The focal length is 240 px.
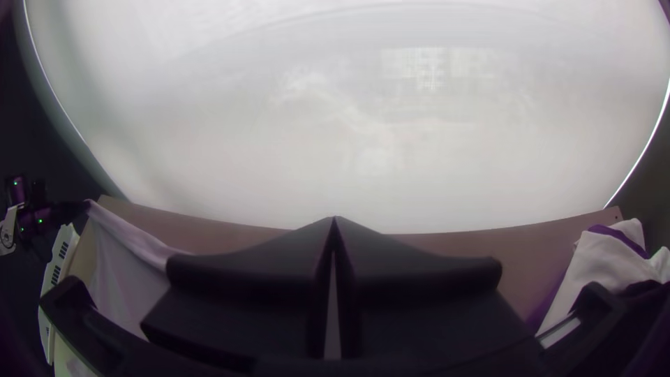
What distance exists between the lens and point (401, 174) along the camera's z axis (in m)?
0.40

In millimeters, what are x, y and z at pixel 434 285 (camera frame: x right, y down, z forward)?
(18, 22, 36)

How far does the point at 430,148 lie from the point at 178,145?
1.849 feet

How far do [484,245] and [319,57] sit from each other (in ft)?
1.12

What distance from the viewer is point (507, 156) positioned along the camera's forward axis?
330 mm

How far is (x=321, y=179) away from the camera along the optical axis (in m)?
0.45

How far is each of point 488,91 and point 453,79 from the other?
0.192 feet

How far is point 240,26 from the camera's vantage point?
346 mm

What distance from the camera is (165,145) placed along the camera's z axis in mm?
520

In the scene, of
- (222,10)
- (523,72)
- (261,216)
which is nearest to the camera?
(523,72)

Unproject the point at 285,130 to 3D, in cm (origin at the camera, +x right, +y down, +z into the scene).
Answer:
(-8.9, -5.1, 41.6)

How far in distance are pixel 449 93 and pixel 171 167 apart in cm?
68.5

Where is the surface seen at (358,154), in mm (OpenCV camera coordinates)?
(38, -9, 404)

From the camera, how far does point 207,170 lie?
1.725 feet

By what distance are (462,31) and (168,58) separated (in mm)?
568

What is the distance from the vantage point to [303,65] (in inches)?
14.08

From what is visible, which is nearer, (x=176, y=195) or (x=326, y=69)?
(x=326, y=69)

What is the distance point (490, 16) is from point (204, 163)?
0.64 m

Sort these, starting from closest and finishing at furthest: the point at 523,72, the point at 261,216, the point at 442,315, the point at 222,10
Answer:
the point at 442,315 → the point at 523,72 → the point at 222,10 → the point at 261,216

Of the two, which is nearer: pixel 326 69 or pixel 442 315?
pixel 442 315

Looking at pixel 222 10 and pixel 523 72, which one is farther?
pixel 222 10

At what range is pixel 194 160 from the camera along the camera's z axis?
0.52m

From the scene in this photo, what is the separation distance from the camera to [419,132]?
0.36 metres
